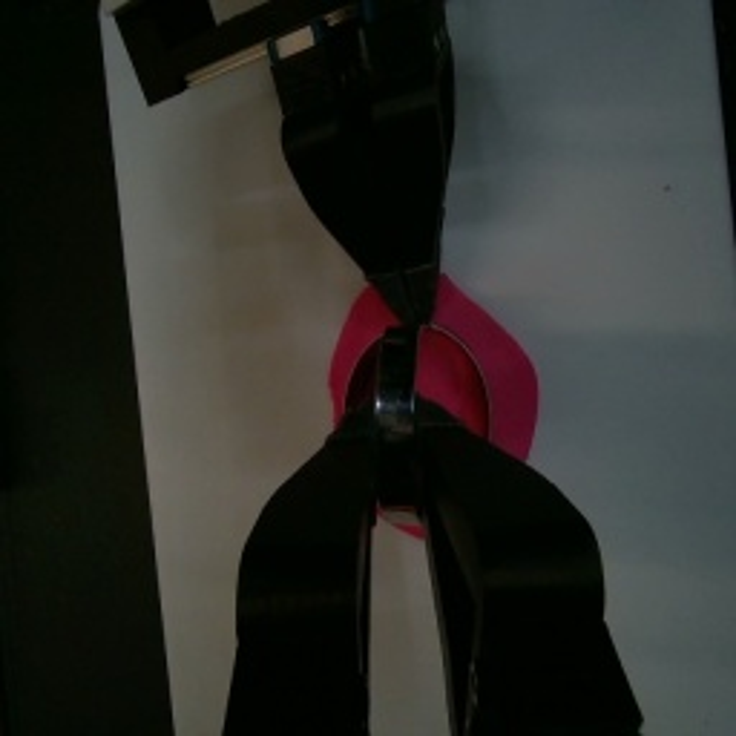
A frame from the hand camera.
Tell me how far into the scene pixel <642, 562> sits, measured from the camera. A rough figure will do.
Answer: Close to 17 centimeters.
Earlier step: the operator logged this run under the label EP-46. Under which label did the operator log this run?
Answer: EP-46
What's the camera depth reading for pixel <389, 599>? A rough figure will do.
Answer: It's about 19 centimeters away.
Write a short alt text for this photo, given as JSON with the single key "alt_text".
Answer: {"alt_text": "Dim wrist-camera view of a black gripper over a flat pink shape"}
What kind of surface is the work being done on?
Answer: A flat, pale board or tabletop
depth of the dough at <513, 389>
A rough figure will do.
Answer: I'd say 18 centimeters.
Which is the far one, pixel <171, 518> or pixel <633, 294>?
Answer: Probably pixel <171, 518>.
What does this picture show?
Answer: Black gripper fingers hold a dark, shiny-edged ring-like object over a flattened pink piece of soft-looking material on a pale surface.
